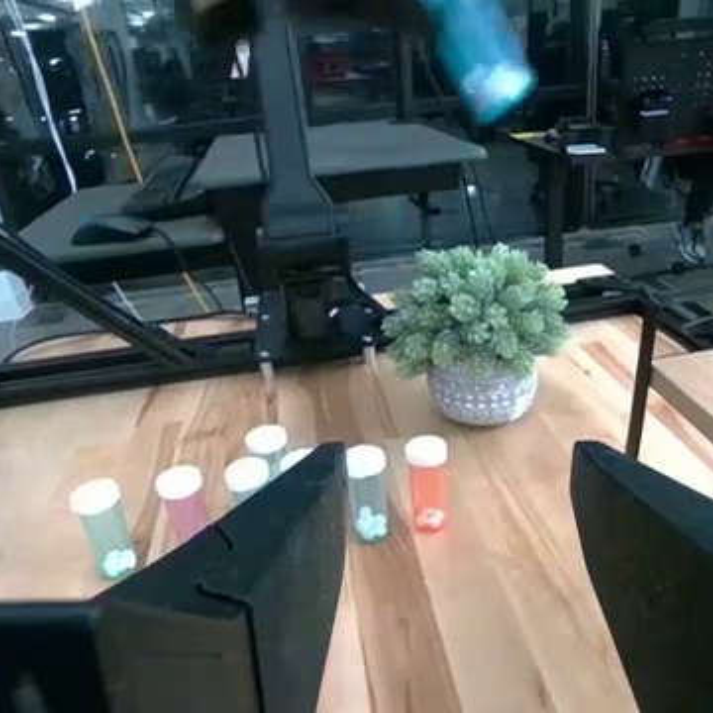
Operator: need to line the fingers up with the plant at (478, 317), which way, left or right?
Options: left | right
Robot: right
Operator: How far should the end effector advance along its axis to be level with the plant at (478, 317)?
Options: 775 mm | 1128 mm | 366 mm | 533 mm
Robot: 366 mm
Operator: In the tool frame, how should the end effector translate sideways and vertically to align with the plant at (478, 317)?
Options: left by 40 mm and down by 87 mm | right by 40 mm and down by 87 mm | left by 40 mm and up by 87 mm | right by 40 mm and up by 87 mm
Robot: right by 40 mm and down by 87 mm
